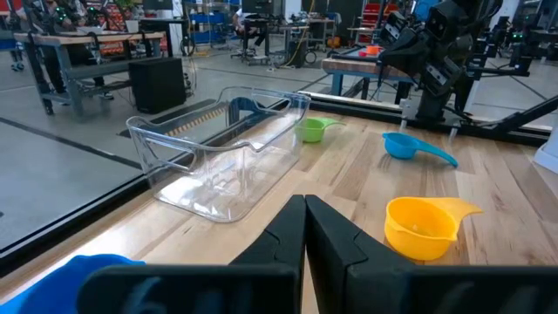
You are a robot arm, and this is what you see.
Compute the lateral displacement of the basket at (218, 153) from the center of the fingertips.

It's 80 mm left.

The basket: how far in front of the fingers, along the direction the hand points?

197 mm more.

